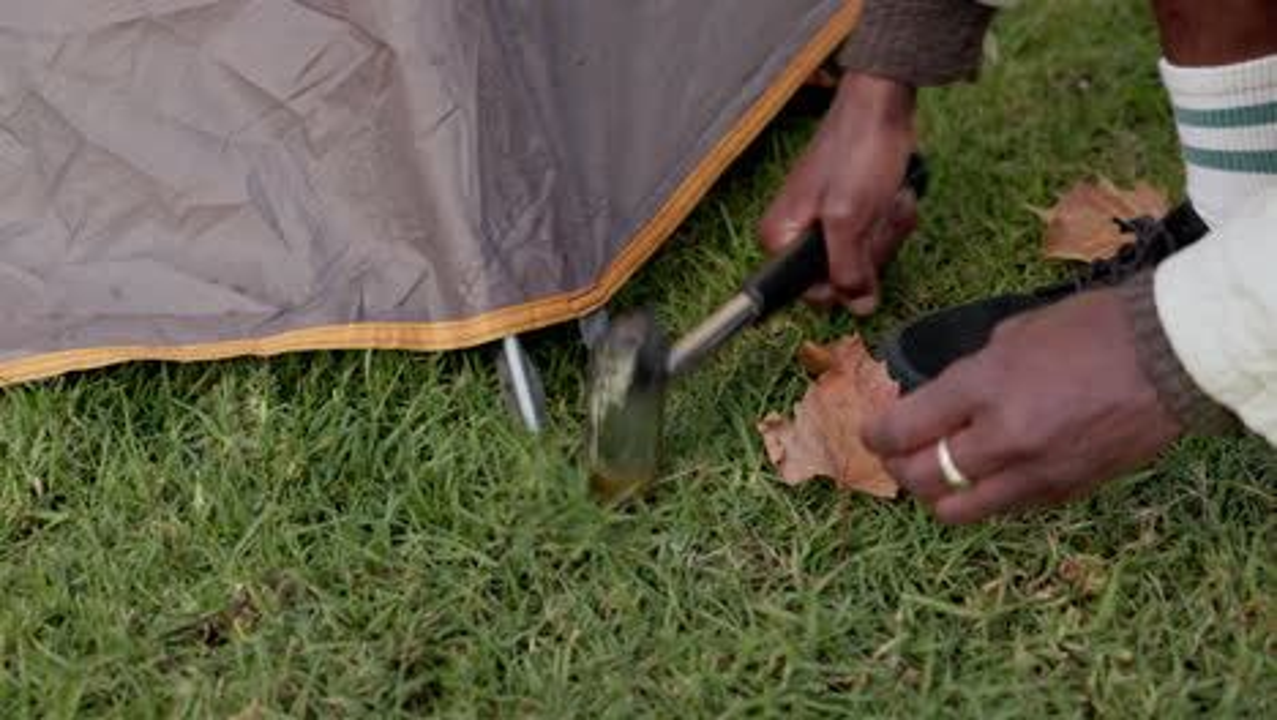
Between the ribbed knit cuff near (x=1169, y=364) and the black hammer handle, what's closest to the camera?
The ribbed knit cuff
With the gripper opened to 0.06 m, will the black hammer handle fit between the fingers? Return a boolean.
True
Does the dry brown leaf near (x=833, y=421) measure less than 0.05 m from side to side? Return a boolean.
False
